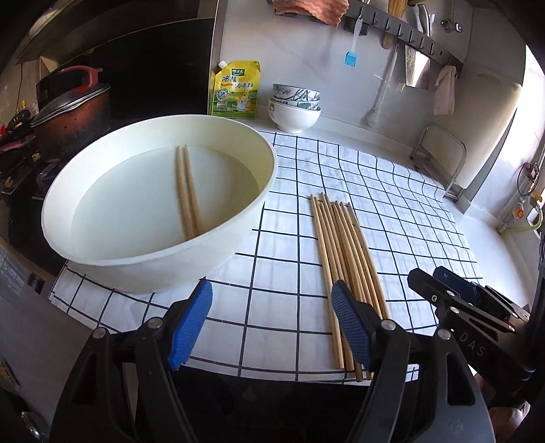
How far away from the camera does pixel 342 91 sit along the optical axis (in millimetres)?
477

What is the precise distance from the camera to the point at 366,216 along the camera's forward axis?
0.304 meters

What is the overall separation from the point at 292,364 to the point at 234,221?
0.127m

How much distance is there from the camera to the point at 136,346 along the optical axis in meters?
0.055

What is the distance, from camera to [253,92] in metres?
0.483

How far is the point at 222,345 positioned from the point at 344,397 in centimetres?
11.9

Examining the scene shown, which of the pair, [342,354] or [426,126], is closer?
[342,354]

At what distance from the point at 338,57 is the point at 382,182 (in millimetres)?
370

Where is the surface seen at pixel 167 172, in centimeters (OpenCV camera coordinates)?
(-15.0, -8.0, 26.3)

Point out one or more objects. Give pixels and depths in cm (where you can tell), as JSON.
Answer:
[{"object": "lidded pot", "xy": [71, 115]}, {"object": "white checked cloth", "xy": [391, 218], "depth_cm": 31.5}, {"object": "wall rail", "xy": [402, 30]}, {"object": "yellow seasoning pouch", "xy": [235, 90], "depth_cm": 47.6}]

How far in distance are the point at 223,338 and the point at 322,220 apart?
0.188 metres

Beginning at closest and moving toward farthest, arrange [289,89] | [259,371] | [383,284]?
[259,371] → [383,284] → [289,89]

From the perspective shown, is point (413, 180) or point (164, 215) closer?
point (164, 215)

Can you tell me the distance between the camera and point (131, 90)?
39.6 centimetres

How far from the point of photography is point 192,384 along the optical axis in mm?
123

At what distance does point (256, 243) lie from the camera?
0.234 metres

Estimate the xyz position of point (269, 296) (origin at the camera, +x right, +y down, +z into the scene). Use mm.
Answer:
(-2, 65, 192)

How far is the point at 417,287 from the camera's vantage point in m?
0.135
